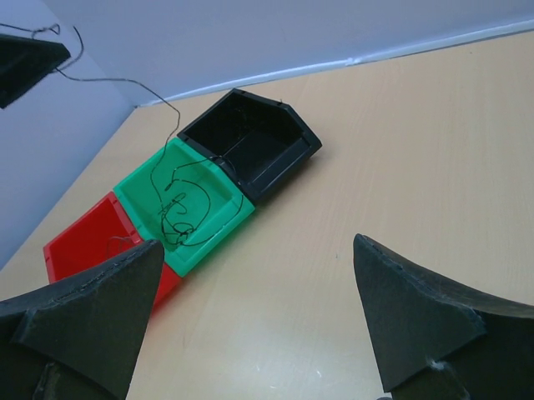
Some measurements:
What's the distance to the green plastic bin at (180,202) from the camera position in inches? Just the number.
20.4
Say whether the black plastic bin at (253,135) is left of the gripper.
Yes
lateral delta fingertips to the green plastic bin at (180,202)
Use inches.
5.2 left
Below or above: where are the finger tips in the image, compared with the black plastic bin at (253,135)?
Below
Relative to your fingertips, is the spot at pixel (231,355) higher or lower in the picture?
Lower
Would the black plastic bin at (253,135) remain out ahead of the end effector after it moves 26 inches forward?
No
